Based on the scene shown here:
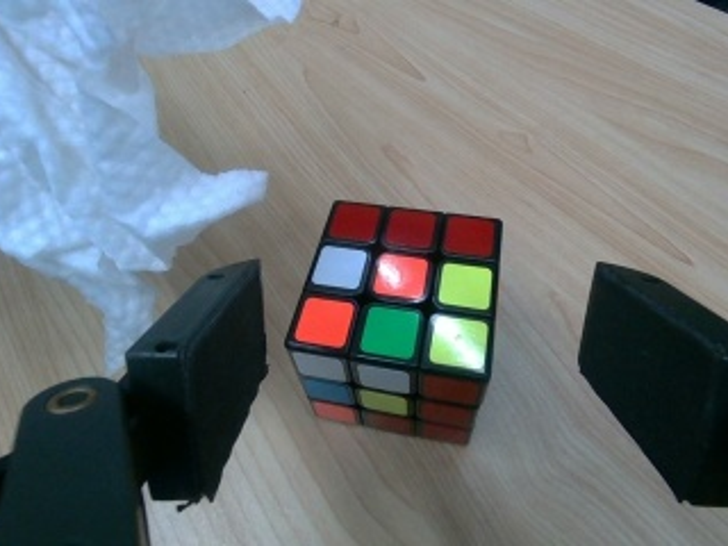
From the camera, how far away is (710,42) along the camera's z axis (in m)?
0.298

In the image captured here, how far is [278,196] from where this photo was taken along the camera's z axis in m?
0.248

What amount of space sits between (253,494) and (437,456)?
0.063m

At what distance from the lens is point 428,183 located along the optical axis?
0.245 meters

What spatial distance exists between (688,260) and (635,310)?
0.152 metres

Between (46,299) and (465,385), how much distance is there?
0.193m

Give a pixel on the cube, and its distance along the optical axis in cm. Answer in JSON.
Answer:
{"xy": [394, 319], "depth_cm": 13.6}

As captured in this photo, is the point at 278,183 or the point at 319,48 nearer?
the point at 278,183

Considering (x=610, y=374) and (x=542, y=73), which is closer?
(x=610, y=374)

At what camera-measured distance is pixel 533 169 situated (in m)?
0.245

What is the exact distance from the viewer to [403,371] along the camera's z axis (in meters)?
0.130

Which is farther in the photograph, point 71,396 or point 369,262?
point 369,262

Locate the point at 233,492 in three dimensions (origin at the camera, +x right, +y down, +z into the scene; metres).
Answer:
(-0.044, 0.074, 0.168)

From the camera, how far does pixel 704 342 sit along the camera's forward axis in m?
0.070

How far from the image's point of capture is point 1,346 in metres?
0.209

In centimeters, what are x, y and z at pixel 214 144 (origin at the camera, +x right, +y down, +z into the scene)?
(-8.3, -7.2, 27.6)

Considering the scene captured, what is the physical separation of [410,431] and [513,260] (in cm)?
8.9

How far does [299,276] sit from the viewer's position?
218 mm
